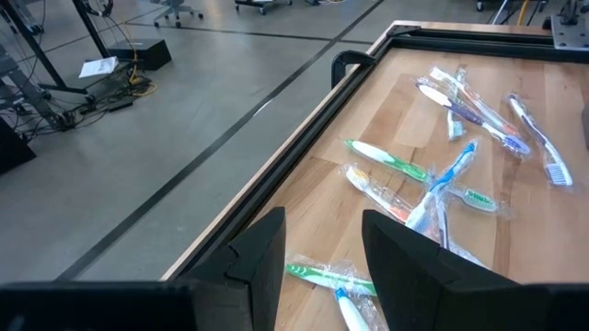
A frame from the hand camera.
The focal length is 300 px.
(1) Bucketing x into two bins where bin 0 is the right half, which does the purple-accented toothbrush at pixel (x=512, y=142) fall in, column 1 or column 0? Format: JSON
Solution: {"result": "column 0"}
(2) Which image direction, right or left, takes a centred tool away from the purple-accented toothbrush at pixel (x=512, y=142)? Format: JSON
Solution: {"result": "left"}
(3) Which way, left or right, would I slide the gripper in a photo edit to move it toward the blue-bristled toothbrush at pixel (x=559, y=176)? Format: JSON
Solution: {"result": "right"}
